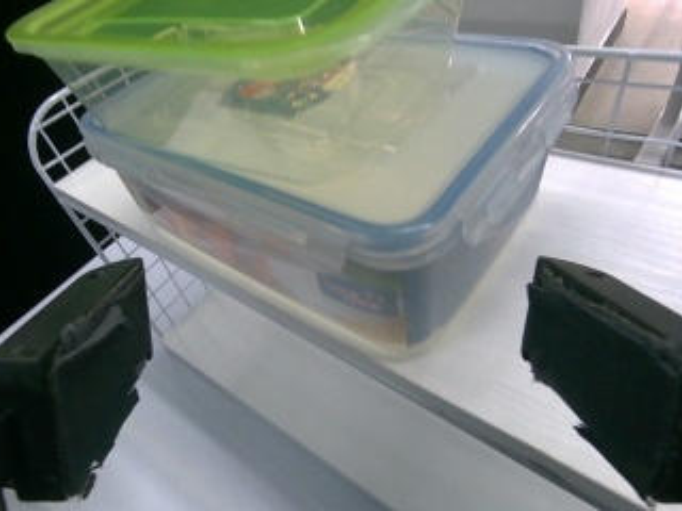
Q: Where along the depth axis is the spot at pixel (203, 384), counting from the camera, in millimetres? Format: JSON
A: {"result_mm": 416}
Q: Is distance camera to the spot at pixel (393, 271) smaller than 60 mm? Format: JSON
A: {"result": false}
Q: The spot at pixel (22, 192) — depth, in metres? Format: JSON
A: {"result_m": 1.007}
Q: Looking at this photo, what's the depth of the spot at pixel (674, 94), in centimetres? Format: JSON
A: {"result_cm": 147.0}
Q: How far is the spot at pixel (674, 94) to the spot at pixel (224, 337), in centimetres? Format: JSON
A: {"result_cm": 161.2}
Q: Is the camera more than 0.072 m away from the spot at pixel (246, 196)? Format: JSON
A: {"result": true}
